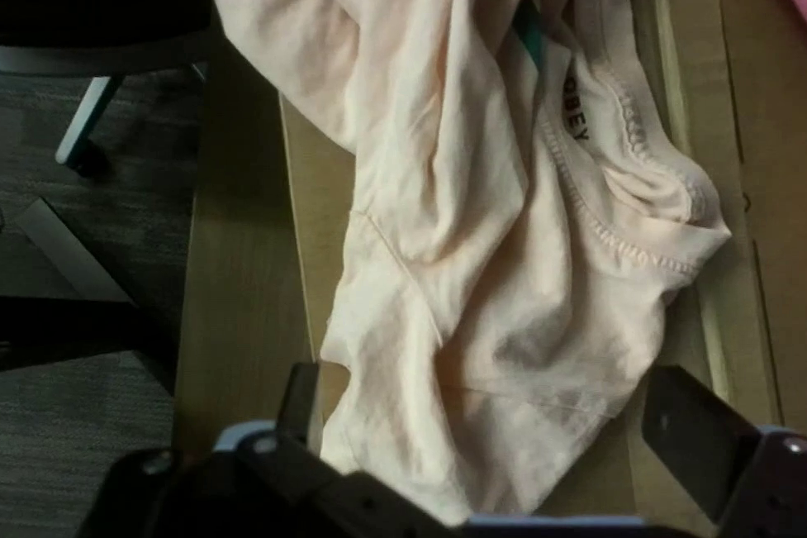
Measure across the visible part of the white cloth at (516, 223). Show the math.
Actual size ≈ 15.6 cm
Edges: (344, 263), (707, 179)
Size in pixels = √((707 - 344)² + (263 - 179)²) = 373 px
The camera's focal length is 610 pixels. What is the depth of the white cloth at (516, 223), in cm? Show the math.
Distance from the camera = focal length · actual size / size in pixels = 610 · 15.6 / 373 = 25.5 cm
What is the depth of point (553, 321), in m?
0.248
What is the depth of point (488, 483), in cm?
25.3
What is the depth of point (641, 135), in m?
0.254
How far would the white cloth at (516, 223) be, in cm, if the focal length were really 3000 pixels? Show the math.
Distance from the camera = focal length · actual size / size in pixels = 3000 · 15.6 / 373 = 125.5 cm
